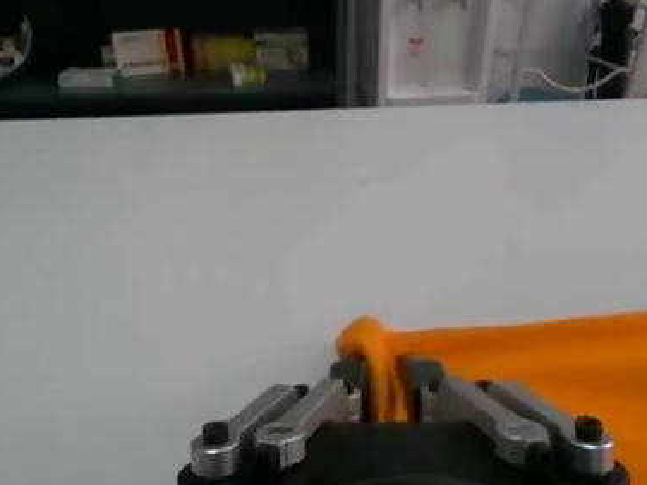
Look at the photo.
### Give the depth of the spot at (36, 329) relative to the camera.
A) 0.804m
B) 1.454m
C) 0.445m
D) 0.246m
D

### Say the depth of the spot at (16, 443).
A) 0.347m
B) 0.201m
B

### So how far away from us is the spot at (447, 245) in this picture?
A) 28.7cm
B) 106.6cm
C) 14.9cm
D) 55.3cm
A

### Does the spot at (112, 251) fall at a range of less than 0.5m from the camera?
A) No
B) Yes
B

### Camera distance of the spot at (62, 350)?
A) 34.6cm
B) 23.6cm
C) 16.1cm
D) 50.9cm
B

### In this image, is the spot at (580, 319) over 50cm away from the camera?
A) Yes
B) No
B

